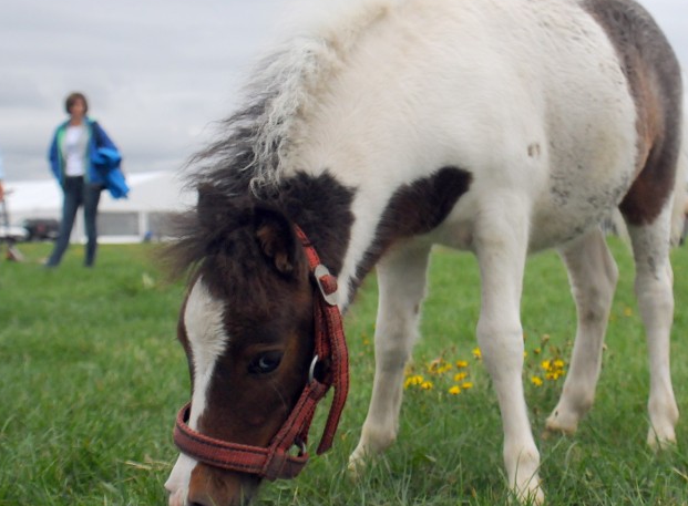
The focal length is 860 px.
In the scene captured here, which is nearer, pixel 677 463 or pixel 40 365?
pixel 677 463

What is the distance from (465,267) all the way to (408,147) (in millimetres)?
8004

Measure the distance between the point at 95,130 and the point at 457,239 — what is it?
8389 mm

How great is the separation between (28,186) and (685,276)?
5869 cm

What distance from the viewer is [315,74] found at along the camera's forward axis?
9.14 ft

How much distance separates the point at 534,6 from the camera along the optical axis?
3.55m

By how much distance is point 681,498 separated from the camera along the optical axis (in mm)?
2732

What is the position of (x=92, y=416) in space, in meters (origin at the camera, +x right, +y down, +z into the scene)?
(-1.09, 0.71, 3.76)

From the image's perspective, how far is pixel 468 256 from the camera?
12102mm

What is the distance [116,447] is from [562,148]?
2096 mm

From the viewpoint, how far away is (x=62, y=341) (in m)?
5.77

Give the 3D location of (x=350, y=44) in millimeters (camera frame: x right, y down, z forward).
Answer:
(23, -713, 2937)

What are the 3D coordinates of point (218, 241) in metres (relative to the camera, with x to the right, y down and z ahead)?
(-0.35, -0.03, 2.44)

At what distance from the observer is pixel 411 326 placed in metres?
3.60

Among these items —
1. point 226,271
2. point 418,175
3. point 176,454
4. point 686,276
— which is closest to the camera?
point 226,271

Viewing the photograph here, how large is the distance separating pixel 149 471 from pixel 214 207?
3.74ft

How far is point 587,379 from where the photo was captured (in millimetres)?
4043

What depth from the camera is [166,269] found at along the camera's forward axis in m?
2.56

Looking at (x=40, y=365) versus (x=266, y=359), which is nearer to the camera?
(x=266, y=359)

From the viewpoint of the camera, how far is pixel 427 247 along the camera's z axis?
3.54 meters

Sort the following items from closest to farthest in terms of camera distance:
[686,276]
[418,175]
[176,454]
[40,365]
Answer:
[418,175], [176,454], [40,365], [686,276]

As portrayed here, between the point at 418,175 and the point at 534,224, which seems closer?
the point at 418,175

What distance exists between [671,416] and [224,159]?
2399 mm
